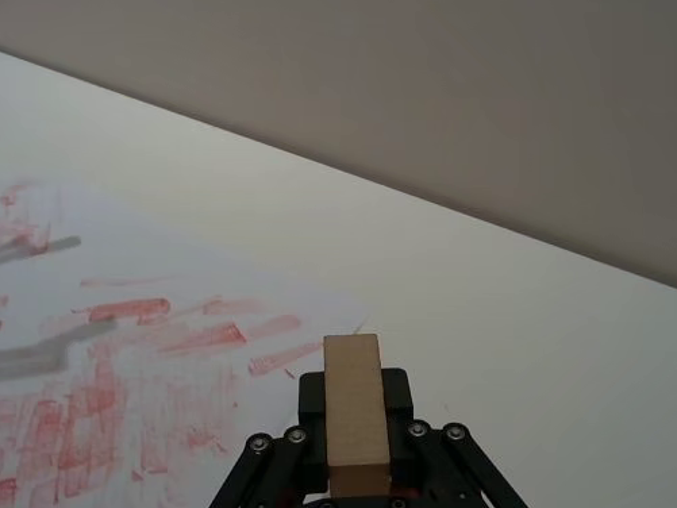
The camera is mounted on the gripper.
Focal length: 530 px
Q: In this picture, how far from the camera is the spot at (316, 183)? Reply in plain English.
A: The spot at (316, 183) lies at roughly 411 mm from the camera.
Q: How long would a straight line from the spot at (316, 183) to the spot at (595, 230) be? Reply in plain English.
A: The spot at (316, 183) and the spot at (595, 230) are 202 mm apart.
Q: How far is the spot at (210, 357) from where the picture was taken? Reply in plain English.
A: From the viewpoint of this photo, the spot at (210, 357) is 268 mm away.
Q: Between the spot at (234, 145) and the spot at (304, 19), which is at greater depth? Reply in plain English.
A: Of the spot at (234, 145) and the spot at (304, 19), the more remote from the camera is the spot at (234, 145).
Q: Which one is more in the foreground, the spot at (227, 341) or the spot at (595, 230)? Reply in plain English.
A: Weighing the spot at (227, 341) against the spot at (595, 230) for camera distance, the nearer is the spot at (227, 341).
Q: Tell me the distance from the viewpoint to the spot at (57, 234). Reply in plain English.
A: In this image, the depth of the spot at (57, 234) is roughly 340 mm.
